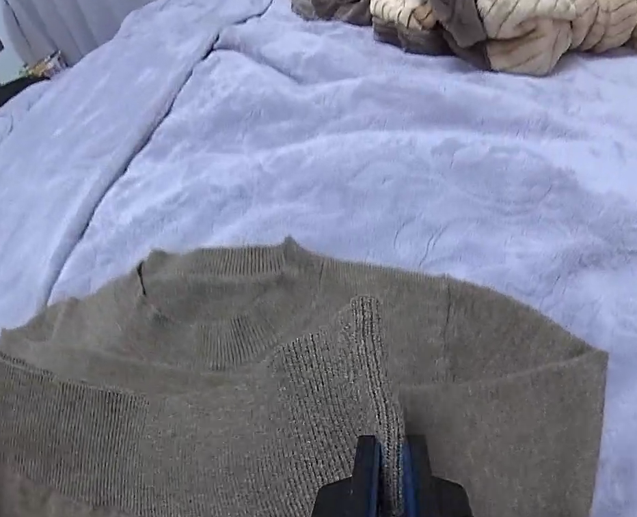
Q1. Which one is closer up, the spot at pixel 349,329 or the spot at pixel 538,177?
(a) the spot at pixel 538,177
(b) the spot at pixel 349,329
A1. (b) the spot at pixel 349,329

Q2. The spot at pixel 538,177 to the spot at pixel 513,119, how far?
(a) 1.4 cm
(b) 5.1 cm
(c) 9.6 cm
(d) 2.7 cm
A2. (c) 9.6 cm

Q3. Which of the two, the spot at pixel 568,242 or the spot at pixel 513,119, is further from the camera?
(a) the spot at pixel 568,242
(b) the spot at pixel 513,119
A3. (b) the spot at pixel 513,119

